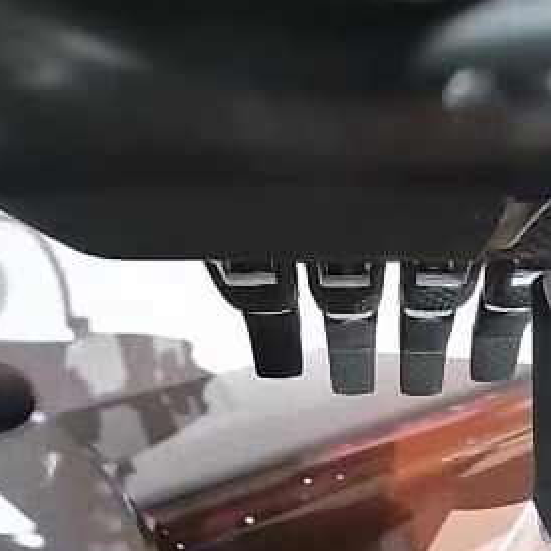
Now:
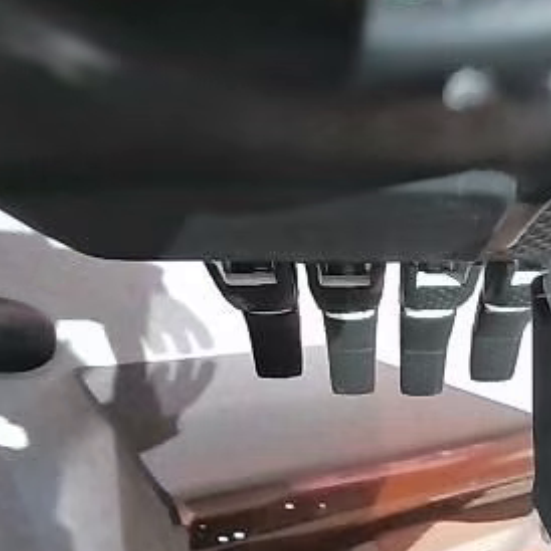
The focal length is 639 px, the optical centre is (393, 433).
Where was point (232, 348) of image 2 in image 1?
[219, 369]
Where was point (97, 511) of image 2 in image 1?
out of view
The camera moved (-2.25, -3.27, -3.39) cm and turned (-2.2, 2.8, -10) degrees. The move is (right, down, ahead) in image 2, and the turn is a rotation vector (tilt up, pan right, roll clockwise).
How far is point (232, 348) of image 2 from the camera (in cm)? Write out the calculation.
Match in image 1: (219, 369)
Lens distortion: small
Without the rotation = (219, 369) rotated by (2.2, -2.8, 10) degrees = (200, 310)
Parallax in y = 310 − 348 = -38 px
Pixels from centre = 310 − 433 = -123 px
Depth = (focal length × move down − pixels from centre × move ahead) ÷ parallax = (639 × (-3.27) − (-123) × (-3.39)) ÷ (-38) = (-2089.53 − 416.97) ÷ (-38) = -2506.5 ÷ (-38) = 66.0 cm
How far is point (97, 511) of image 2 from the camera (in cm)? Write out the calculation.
Match in image 1: out of view, so can't triangulate
Estimated depth ≈ 60.8 cm
